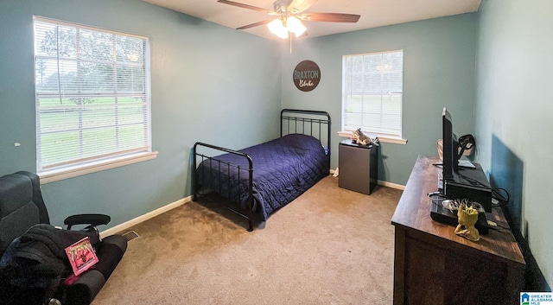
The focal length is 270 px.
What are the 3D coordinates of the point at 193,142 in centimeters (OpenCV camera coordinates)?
(-109, -14, 353)

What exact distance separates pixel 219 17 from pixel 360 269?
323 cm

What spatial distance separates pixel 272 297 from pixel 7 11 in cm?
287

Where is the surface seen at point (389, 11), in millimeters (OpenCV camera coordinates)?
(1325, -1655, 3160)

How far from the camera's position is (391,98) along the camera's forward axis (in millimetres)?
3922

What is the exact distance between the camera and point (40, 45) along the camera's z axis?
221 cm

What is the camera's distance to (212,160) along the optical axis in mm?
3400

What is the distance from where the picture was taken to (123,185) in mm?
2842

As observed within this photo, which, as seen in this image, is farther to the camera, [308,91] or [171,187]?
[308,91]

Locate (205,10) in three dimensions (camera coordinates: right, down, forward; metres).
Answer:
(-0.83, -1.65, 3.13)

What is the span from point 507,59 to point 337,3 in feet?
5.65

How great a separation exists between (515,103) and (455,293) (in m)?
1.11

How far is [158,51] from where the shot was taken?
9.87 feet

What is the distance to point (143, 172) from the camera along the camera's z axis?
9.88 ft

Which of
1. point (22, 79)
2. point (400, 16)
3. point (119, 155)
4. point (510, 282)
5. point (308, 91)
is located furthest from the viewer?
point (308, 91)

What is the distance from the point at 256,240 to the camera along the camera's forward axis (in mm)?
2629

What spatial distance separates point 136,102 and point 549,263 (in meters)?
3.35

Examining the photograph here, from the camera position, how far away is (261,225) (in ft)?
9.62

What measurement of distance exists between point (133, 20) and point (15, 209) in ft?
6.57

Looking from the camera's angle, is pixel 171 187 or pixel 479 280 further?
pixel 171 187

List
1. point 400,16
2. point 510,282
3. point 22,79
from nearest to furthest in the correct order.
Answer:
point 510,282 < point 22,79 < point 400,16

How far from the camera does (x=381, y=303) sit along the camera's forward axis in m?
1.82

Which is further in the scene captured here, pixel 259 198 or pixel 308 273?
pixel 259 198
